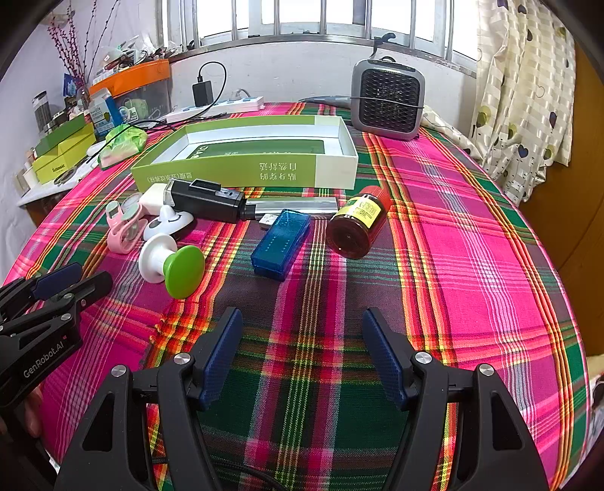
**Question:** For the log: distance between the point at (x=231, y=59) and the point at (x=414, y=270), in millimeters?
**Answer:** 792 mm

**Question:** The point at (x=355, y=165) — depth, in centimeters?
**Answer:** 19.1 cm

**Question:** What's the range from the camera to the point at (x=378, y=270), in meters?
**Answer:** 0.146 m

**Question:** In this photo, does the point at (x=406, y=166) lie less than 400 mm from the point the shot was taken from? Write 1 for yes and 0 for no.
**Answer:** 1

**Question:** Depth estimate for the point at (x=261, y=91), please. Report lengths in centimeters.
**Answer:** 60.7 cm

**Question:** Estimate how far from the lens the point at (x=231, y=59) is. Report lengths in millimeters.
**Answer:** 523 mm

